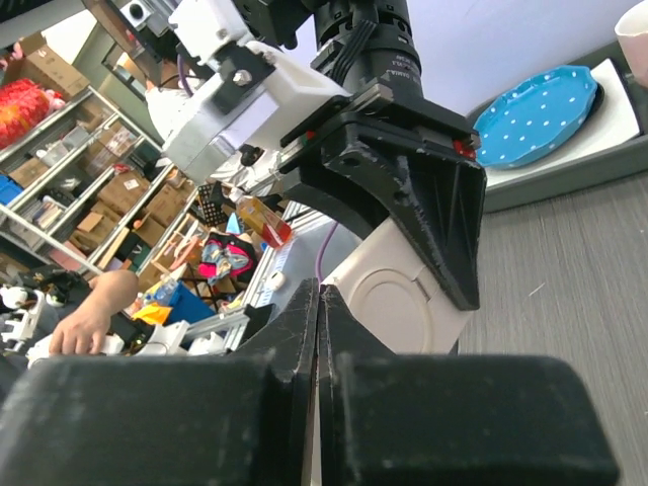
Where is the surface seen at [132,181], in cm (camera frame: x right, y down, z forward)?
(-191.7, -60.3, 390.9)

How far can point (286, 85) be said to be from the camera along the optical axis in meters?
0.167

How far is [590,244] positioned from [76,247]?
3857 millimetres

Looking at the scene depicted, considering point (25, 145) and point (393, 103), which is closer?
point (393, 103)

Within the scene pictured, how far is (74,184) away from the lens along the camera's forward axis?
137.12 inches

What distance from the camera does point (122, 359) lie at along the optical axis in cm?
3.4

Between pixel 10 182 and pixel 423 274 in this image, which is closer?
pixel 423 274

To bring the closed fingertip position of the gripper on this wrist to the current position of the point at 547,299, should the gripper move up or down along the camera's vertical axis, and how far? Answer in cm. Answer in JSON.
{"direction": "down", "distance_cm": 4.8}

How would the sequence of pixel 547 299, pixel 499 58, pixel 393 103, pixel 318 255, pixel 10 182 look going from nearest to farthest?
pixel 393 103
pixel 547 299
pixel 499 58
pixel 318 255
pixel 10 182

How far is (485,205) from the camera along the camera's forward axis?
0.597 m

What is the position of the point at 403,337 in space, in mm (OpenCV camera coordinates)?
(38, 46, 193)

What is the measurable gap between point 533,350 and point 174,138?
1.397ft

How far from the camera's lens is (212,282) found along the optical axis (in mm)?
2964

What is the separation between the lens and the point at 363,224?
0.713ft

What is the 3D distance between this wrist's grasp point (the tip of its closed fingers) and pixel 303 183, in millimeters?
68

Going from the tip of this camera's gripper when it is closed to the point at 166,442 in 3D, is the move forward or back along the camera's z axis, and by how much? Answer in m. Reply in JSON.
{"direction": "back", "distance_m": 0.118}

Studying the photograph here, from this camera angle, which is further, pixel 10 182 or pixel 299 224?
pixel 10 182

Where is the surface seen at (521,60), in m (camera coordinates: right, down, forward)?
(0.325, -0.302, 0.650)

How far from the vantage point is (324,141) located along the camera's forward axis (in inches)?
7.11

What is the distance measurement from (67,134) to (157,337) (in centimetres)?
351.4

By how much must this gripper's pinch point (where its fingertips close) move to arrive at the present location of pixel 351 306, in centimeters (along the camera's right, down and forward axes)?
(1.0, 0.0, -3.8)

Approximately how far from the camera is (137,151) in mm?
4132

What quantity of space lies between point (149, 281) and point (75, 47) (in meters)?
2.424

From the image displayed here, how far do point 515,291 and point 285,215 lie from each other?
0.804m

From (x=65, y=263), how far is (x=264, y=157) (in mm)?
2851

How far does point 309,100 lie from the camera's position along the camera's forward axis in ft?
0.576

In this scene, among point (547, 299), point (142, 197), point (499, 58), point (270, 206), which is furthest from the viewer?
point (142, 197)
